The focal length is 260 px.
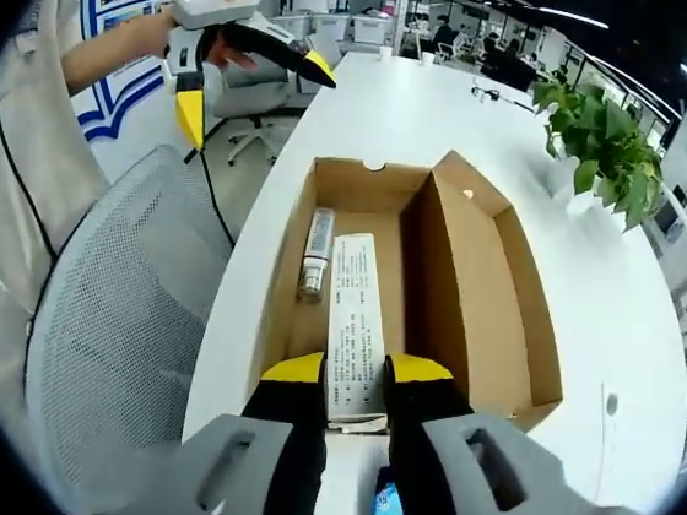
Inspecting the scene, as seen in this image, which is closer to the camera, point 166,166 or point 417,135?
point 166,166

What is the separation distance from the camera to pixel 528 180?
46.9 cm

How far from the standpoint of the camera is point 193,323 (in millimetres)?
290

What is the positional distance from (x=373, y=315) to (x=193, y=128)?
16.9 centimetres

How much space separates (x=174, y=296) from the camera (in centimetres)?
26.8

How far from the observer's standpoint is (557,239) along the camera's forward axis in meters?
0.369

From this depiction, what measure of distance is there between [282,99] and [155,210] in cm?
153.5

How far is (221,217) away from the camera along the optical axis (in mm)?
329

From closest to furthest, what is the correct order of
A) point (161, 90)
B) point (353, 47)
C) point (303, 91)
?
point (161, 90) < point (353, 47) < point (303, 91)

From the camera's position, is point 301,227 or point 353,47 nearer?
point 301,227

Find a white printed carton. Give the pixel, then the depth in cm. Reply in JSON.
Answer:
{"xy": [353, 326], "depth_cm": 12.8}

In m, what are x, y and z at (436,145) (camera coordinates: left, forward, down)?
(-0.205, 0.510, -0.249)

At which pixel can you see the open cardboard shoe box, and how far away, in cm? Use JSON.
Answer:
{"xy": [466, 294], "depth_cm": 21.1}

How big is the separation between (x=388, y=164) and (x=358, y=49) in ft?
6.421

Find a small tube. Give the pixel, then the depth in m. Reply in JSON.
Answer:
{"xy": [315, 254], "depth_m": 0.293}

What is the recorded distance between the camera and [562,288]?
0.308 meters

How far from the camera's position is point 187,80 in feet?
0.436

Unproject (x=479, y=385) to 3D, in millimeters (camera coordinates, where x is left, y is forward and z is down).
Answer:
(-105, 166, 103)

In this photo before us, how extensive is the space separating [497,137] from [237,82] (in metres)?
1.770

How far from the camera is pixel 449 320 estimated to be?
0.694ft
